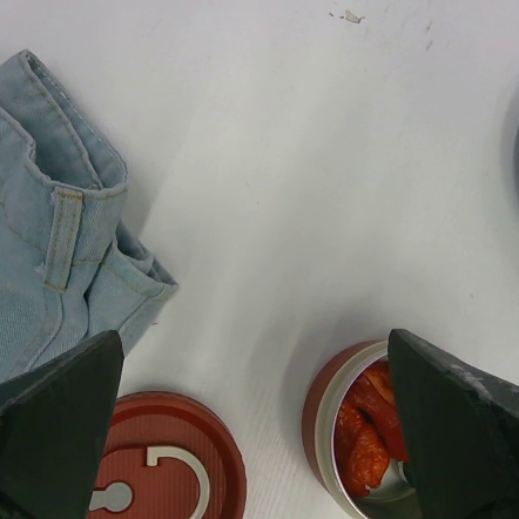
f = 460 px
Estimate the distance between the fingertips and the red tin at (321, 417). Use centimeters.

14.1 cm

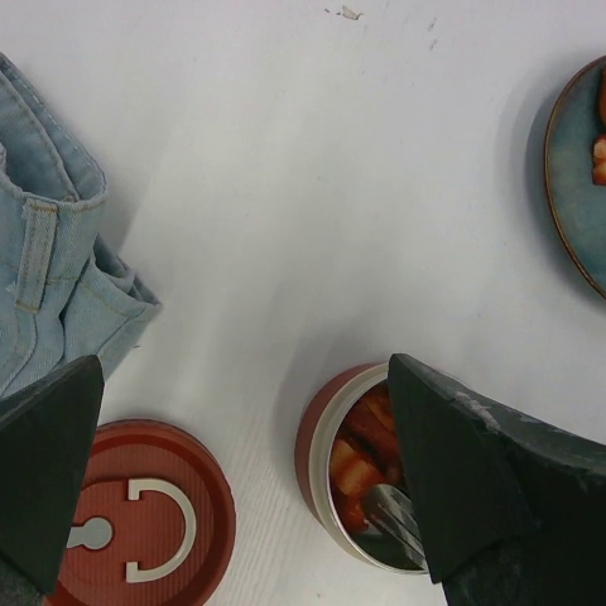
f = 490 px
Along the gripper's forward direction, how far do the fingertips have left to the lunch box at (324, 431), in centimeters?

3.5 cm

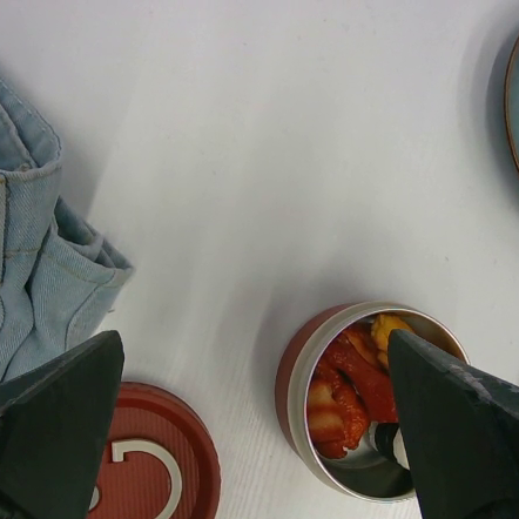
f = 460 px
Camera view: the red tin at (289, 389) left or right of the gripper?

right

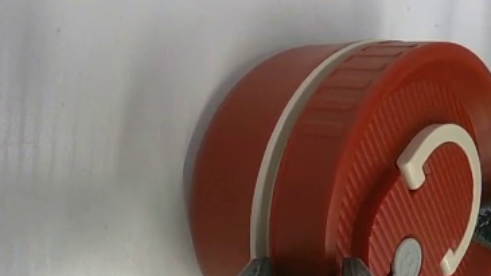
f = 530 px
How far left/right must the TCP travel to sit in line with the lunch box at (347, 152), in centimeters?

1.2 cm right

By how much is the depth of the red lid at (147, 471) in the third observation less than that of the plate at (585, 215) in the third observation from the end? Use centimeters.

10.2 cm

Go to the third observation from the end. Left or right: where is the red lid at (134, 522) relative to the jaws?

left

